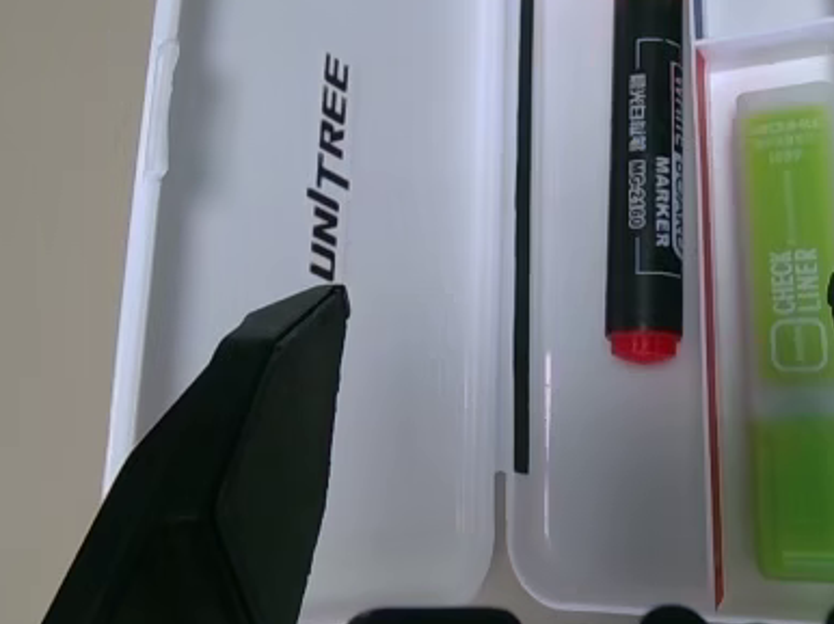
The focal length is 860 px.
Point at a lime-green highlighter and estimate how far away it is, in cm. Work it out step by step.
Pixel: (815, 510)
Edge pixels: (781, 90), (822, 580)
Apparent span = sqrt((822 - 781)^2 + (580 - 90)^2) = 492 px
True span: about 11.1 cm
Distance = focal length * true span / apparent span = 860 * 11.1 / 492 = 19.4 cm
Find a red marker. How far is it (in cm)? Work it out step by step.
Pixel: (647, 46)
Edge pixels: (612, 127), (681, 127)
Apparent span = 681 - 612 = 69 px
True span: about 1.7 cm
Distance = focal length * true span / apparent span = 860 * 1.7 / 69 = 21.2 cm
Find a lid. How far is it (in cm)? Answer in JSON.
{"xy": [325, 143], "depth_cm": 19.5}
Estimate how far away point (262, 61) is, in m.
0.187
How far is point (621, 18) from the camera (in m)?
0.218
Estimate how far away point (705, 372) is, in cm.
19.5
